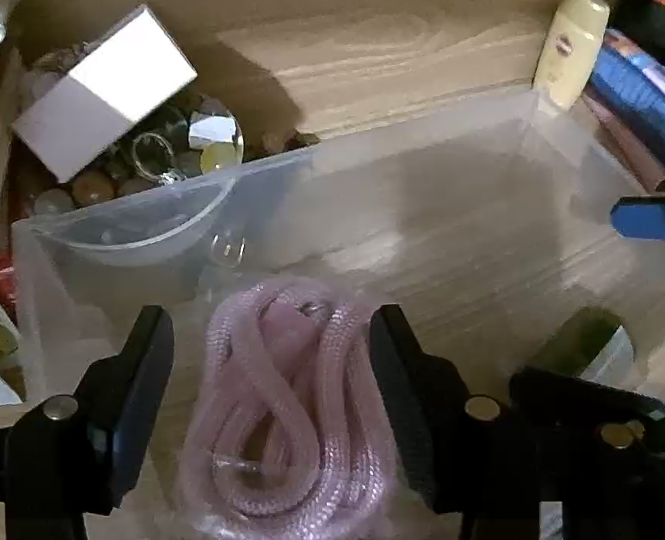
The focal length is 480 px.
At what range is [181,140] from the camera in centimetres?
20.0

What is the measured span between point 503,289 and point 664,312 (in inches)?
4.73

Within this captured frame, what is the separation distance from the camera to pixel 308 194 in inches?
8.28

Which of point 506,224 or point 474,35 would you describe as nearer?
point 506,224

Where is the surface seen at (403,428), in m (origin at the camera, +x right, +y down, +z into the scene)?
(0.015, 0.033, 0.094)

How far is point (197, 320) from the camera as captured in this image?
0.217 m

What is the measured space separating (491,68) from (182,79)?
27.3cm

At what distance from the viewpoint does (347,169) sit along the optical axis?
0.209 metres

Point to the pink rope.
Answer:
[288, 440]

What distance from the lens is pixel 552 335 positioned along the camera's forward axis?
224 mm

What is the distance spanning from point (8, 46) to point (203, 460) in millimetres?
190

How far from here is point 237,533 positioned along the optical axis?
143mm

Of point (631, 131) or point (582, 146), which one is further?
point (631, 131)

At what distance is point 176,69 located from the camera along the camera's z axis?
164 mm

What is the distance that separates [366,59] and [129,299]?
21.0 centimetres

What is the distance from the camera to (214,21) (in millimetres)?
224

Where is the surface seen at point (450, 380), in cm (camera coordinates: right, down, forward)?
(2.4, 2.2, 9.2)

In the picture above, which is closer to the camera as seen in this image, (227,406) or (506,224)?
(227,406)
